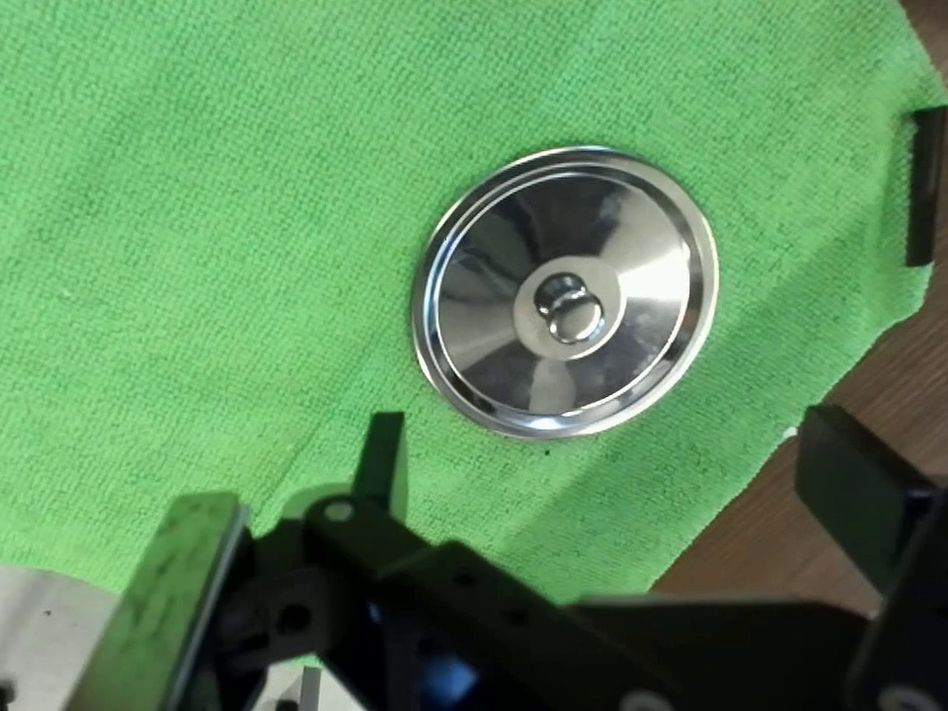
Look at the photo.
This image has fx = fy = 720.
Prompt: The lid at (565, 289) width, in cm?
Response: 9.4cm.

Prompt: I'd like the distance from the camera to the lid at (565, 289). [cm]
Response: 22.1cm.

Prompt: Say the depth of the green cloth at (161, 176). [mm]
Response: 193mm.

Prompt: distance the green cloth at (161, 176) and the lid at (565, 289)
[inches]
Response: 4.6in.

